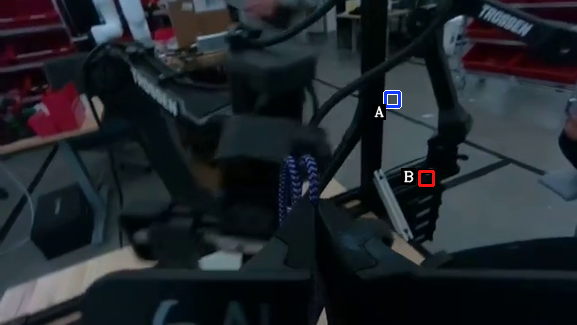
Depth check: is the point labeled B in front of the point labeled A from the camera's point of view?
Yes.
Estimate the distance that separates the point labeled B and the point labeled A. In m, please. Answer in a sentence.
It comes to 3.24 meters.
